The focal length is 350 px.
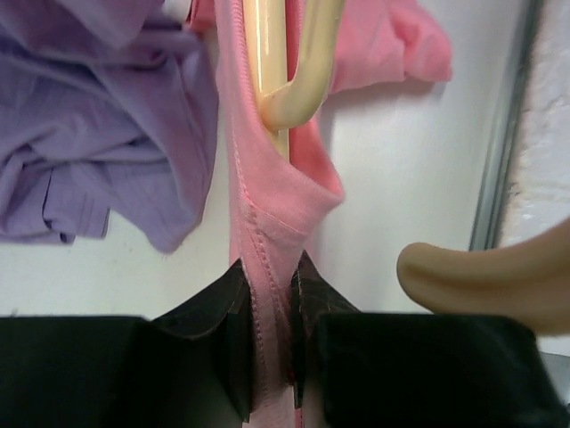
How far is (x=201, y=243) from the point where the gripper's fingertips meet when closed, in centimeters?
16.9

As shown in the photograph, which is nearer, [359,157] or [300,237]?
[300,237]

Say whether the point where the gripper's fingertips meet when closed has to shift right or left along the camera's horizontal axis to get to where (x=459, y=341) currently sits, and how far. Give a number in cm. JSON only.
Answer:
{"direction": "right", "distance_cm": 2.2}

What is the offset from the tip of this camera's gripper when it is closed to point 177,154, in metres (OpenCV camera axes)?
(-0.079, -0.066, 0.120)

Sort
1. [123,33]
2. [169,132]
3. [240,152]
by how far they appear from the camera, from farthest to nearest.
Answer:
1. [169,132]
2. [123,33]
3. [240,152]

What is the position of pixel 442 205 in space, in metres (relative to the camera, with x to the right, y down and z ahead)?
(0.128, -0.011, 0.286)

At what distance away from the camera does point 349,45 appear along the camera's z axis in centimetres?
25.0

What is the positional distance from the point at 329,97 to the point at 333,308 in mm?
240

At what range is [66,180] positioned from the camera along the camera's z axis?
29.6cm

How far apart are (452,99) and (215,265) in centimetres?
24.1

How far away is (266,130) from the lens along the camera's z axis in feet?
0.342

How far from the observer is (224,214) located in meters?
0.301

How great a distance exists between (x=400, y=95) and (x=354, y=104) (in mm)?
37

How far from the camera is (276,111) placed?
0.321 feet

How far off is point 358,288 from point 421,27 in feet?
0.694

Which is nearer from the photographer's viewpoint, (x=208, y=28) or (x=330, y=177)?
(x=330, y=177)

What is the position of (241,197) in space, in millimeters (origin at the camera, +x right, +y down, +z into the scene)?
(-13, -6, 103)

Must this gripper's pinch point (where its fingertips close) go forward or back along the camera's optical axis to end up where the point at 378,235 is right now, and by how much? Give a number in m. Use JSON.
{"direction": "forward", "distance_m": 0.143}

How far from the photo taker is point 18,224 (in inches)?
11.45

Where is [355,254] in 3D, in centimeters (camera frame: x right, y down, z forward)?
(5.8, 3.0, 29.5)

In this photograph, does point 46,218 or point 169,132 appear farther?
point 46,218

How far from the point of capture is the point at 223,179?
0.299 m

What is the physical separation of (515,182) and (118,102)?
32.2cm

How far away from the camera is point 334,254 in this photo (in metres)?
0.296

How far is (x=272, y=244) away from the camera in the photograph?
105mm

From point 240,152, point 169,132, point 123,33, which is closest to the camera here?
point 240,152

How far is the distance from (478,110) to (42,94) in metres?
0.358
